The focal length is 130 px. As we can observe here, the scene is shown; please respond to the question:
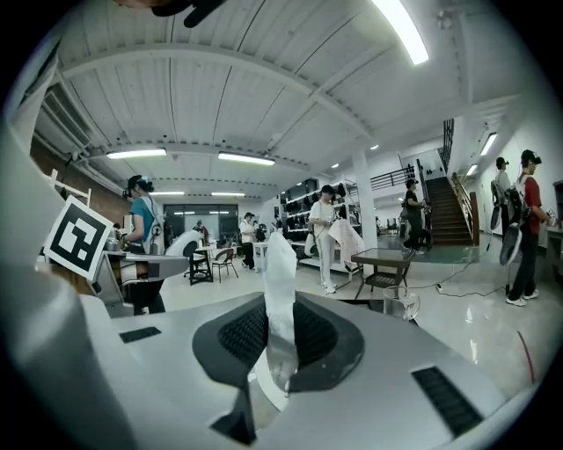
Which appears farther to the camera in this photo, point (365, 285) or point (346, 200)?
point (346, 200)

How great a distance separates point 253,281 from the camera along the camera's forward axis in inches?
103.07

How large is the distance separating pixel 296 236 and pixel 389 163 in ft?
23.546

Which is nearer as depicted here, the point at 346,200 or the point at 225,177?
the point at 346,200

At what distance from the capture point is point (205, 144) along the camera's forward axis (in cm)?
225.2

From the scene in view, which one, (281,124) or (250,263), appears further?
(250,263)

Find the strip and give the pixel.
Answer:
[282,289]

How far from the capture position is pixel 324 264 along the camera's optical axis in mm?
1965

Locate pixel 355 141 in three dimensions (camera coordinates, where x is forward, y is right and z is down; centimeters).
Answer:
(238.7, 159.7, -179.0)

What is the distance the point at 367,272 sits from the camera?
2.385 m

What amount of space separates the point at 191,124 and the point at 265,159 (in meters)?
1.516

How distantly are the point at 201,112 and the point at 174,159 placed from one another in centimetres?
159.7

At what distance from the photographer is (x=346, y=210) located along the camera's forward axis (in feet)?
7.376

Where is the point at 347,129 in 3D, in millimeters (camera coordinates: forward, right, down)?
(2125, 1293, -1865)

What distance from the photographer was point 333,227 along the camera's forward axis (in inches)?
72.15

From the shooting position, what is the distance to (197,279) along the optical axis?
8.210 feet

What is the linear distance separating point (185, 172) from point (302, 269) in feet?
13.782

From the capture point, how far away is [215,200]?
5.432m
